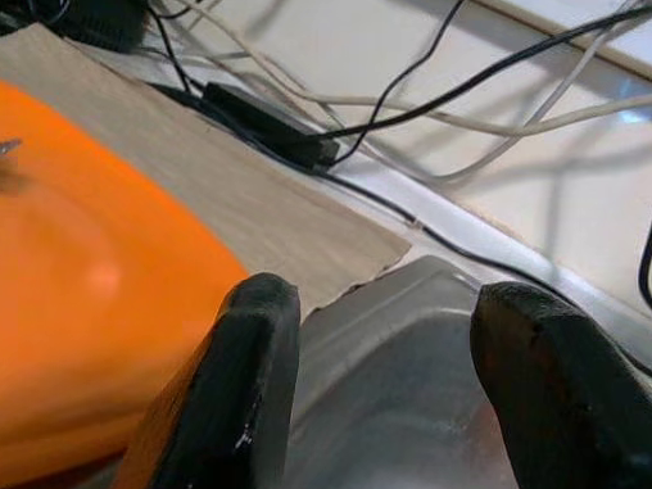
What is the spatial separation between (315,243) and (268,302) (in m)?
0.24

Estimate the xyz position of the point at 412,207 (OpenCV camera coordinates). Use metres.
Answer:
(0.083, -0.035, 0.489)

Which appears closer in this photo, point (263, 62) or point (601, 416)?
point (601, 416)

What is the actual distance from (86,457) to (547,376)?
0.354 feet

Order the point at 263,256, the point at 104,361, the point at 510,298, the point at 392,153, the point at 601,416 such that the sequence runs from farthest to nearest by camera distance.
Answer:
the point at 392,153
the point at 263,256
the point at 104,361
the point at 510,298
the point at 601,416

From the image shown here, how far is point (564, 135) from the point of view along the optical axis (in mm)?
436

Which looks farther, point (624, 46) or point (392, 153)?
point (392, 153)

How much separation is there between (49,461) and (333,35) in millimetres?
479

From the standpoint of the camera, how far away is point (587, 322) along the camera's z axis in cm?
7.3

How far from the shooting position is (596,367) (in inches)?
2.54

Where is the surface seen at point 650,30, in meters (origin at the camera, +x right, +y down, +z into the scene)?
(0.244, -0.162, 0.379)

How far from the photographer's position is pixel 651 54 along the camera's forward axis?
0.38 metres

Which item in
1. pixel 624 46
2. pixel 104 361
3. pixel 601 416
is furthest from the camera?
pixel 624 46

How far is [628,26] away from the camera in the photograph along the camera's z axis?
382 mm

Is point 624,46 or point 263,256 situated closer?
point 263,256

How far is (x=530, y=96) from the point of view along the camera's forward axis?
0.44m

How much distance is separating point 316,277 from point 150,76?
1.198 ft

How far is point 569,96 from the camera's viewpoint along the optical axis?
42.5 cm

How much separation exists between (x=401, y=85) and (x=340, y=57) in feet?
0.23

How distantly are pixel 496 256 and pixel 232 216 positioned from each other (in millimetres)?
267

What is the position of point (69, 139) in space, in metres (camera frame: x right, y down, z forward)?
(-0.128, -0.053, 0.263)

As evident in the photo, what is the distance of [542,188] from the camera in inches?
17.87

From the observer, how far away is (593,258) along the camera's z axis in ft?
1.45
